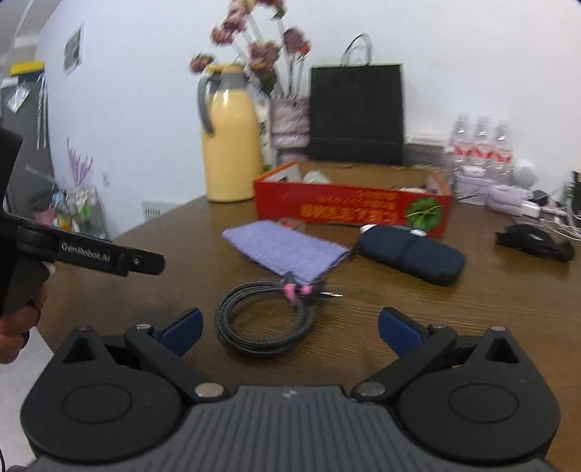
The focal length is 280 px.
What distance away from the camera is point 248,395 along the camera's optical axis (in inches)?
2.10

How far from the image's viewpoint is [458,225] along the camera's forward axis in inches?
17.05

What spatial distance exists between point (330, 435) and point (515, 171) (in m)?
0.788

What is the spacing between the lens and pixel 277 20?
678 millimetres

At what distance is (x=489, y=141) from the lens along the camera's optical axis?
0.563 m

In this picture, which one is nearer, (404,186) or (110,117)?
(404,186)

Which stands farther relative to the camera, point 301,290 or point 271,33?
point 271,33

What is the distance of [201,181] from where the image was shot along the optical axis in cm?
106.7

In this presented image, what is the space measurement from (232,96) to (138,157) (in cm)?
91.8

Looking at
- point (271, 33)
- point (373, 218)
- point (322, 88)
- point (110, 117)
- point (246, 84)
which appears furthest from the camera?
point (110, 117)

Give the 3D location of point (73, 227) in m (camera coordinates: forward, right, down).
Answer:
(1.382, -1.406, -0.068)

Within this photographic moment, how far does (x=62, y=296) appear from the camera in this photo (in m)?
0.274

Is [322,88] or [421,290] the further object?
[322,88]

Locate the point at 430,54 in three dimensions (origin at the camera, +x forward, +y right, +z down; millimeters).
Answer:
(556, 375, -493)

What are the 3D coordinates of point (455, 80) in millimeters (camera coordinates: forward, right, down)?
(556, 440, -420)

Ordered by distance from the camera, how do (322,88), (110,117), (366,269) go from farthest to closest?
(110,117) > (322,88) > (366,269)

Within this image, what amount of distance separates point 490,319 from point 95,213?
2.003 meters

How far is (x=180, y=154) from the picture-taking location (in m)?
1.066

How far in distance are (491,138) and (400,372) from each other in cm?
77.0

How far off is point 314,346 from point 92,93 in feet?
6.049

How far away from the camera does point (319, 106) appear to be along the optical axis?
66.2 centimetres

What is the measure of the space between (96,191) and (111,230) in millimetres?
286

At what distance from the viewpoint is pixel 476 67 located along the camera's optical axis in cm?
51.1
